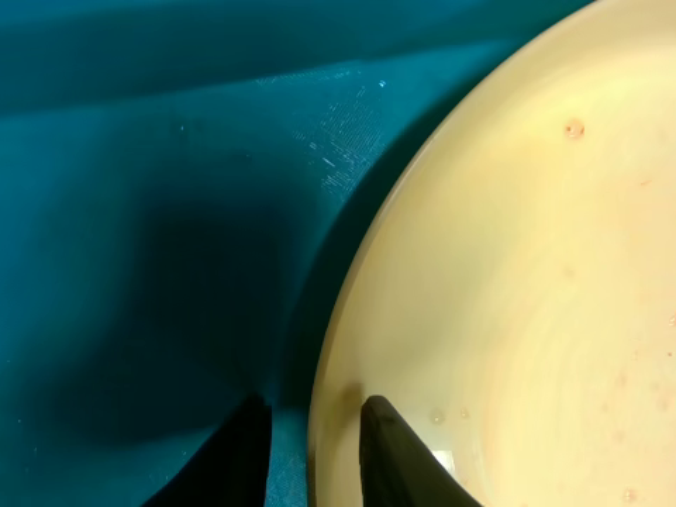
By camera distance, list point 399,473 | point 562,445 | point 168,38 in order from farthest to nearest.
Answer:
point 562,445, point 168,38, point 399,473

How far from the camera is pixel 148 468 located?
9.8 centimetres

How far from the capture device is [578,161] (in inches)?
3.92

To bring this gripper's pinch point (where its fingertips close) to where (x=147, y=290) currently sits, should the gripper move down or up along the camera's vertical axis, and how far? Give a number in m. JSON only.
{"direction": "up", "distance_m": 0.026}

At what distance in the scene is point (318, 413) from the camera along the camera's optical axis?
0.09m

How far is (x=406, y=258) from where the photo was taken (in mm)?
95

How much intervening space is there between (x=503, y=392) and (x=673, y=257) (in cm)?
5.2

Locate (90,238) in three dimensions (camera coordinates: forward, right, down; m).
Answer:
(0.091, -0.051, -0.003)

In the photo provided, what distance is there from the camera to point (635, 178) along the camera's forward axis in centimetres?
10.4

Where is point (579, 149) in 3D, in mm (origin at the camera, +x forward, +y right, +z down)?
(99, 51, -22)

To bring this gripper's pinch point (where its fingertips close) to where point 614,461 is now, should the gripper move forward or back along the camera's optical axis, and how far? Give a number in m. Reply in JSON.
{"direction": "forward", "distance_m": 0.022}

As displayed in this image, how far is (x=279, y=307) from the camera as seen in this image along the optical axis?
99mm

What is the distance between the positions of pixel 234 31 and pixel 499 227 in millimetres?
67

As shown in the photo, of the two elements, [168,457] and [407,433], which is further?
[168,457]

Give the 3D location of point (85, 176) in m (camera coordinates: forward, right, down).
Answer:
(0.089, -0.051, -0.015)

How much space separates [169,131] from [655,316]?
0.393 feet

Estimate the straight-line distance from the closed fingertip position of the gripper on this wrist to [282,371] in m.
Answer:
0.01

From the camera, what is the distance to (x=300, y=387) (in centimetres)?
10.0

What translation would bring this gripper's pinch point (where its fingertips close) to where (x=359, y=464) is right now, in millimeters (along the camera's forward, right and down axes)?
(5, 10, 12)

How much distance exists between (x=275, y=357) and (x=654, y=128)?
0.10 metres

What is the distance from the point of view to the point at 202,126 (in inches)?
3.62

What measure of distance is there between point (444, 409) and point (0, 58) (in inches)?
4.49

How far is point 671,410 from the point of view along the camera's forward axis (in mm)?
120

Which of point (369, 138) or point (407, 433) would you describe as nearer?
point (407, 433)

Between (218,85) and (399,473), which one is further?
(218,85)

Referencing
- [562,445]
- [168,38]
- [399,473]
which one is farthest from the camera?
[562,445]

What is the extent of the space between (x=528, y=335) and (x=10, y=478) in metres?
0.12
